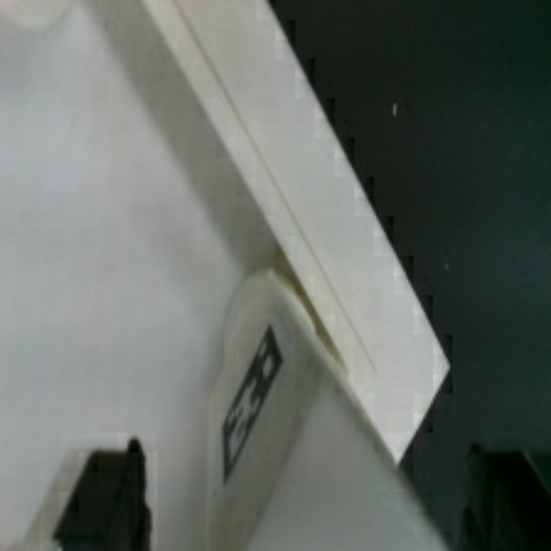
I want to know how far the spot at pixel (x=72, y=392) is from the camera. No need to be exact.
15 centimeters
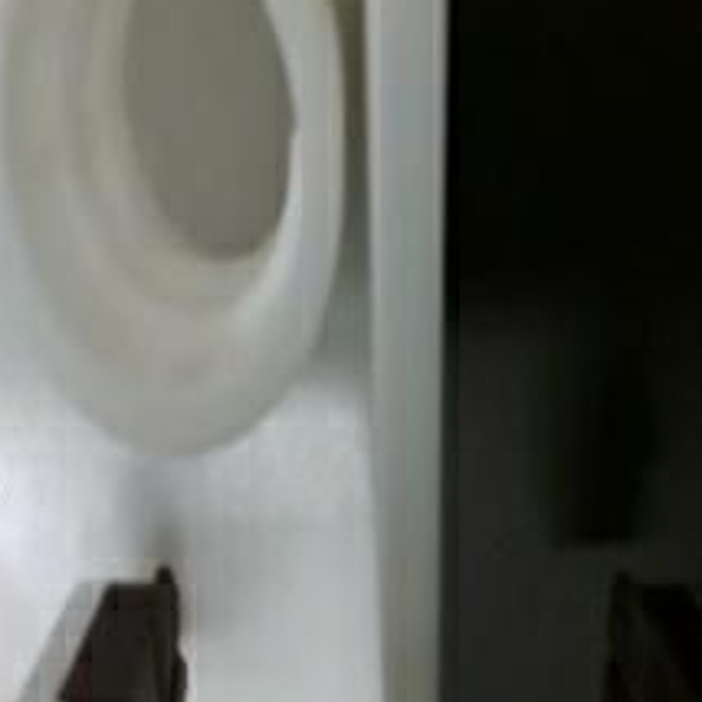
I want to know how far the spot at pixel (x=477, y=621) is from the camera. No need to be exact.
10 centimeters
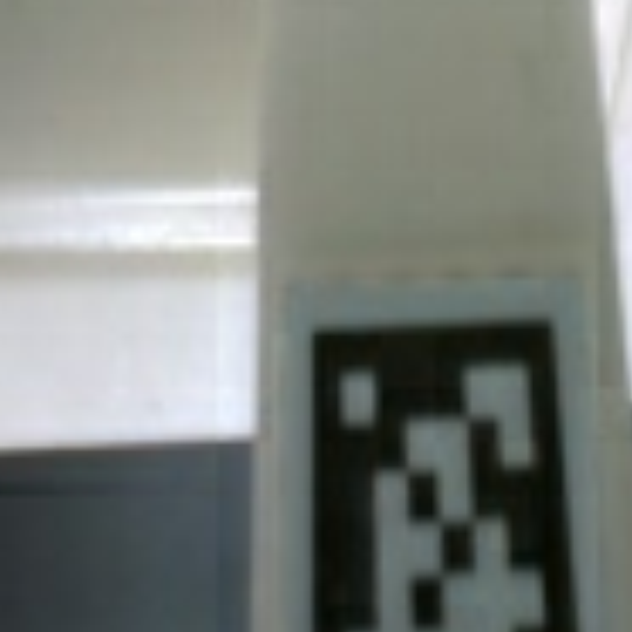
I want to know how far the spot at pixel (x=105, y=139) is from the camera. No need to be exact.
13 centimeters
